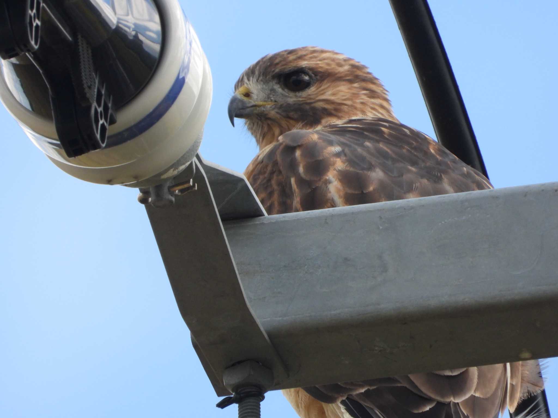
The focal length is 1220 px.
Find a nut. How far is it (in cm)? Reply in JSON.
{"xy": [248, 376], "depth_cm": 63.8}
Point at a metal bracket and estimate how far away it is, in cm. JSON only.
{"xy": [212, 271], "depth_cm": 61.8}
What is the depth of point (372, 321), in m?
0.622
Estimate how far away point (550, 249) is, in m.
0.621
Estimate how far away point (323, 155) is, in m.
0.954
